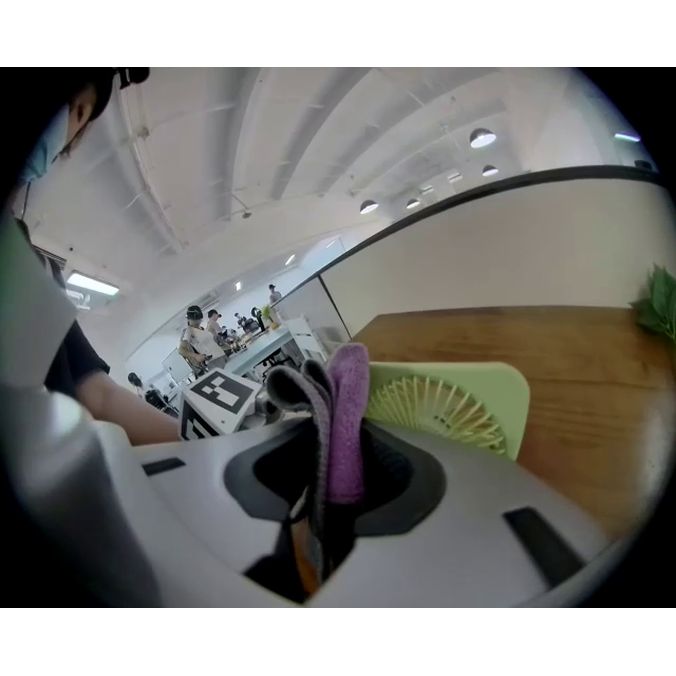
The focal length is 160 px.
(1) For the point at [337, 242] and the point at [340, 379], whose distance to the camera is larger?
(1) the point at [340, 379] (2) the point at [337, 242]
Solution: 2
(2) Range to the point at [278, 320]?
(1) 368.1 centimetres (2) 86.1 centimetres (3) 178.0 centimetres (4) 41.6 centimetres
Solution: 3
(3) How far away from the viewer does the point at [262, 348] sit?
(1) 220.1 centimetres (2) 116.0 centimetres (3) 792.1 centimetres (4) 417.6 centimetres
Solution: 2
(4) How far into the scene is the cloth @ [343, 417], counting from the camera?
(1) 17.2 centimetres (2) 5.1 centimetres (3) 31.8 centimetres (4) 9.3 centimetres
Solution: 4
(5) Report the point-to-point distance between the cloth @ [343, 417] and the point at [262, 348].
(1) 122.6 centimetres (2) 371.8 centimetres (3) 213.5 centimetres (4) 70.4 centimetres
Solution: 1
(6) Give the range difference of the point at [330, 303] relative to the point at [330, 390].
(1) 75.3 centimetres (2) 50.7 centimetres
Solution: 1
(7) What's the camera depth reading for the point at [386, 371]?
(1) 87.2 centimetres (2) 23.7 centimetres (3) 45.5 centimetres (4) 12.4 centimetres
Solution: 4
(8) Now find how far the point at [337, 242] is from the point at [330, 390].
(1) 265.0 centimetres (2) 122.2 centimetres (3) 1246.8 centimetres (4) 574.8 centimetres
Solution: 4
